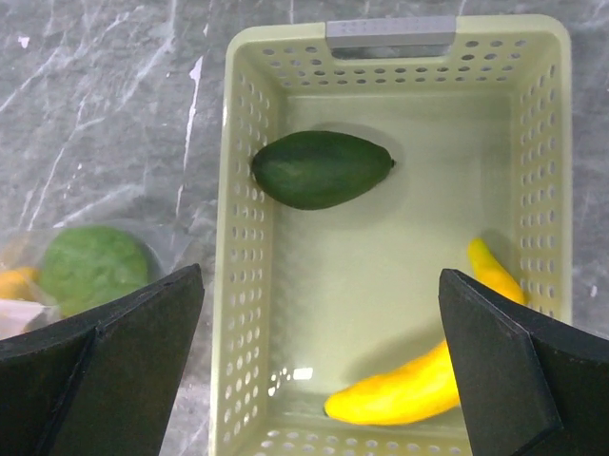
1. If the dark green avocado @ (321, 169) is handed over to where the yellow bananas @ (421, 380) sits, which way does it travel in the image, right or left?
Right.
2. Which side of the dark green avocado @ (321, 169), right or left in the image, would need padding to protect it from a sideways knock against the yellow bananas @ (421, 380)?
Right.
